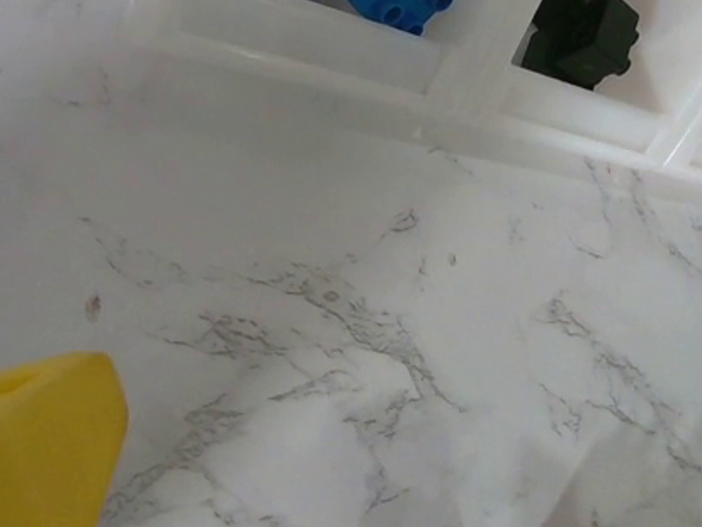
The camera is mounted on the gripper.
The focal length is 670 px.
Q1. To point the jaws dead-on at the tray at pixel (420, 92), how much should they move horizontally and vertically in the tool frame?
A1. Left by 1.5 cm, down by 2.0 cm

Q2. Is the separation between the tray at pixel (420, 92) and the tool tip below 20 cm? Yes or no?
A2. Yes

